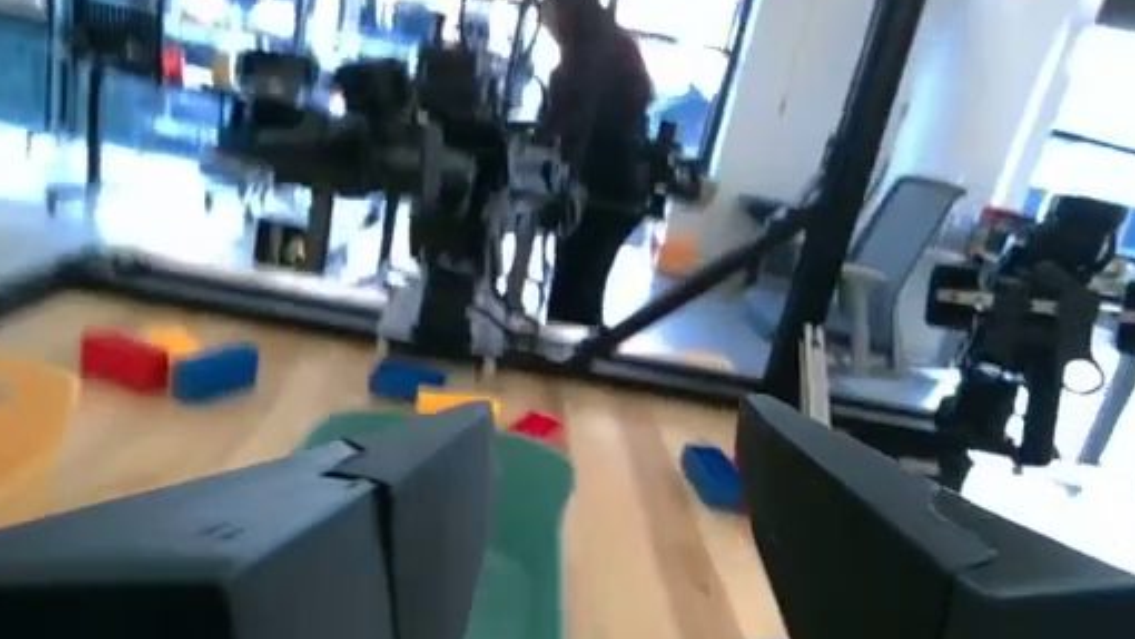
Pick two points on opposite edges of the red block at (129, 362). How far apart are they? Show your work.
Real size ≈ 6.8 cm
Opposite edges: (81, 349), (167, 372)
Apparent size = sqrt((167 - 81)^2 + (372 - 349)^2) = 89 px
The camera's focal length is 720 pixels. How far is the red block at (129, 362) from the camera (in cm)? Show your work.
Depth = focal length * real size / apparent size = 720 * 6.8 / 89 = 55.0 cm
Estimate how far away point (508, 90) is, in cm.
64.3
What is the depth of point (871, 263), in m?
2.530
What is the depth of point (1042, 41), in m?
3.848
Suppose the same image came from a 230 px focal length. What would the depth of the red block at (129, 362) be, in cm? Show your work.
Depth = focal length * real size / apparent size = 230 * 6.8 / 89 = 17.6 cm
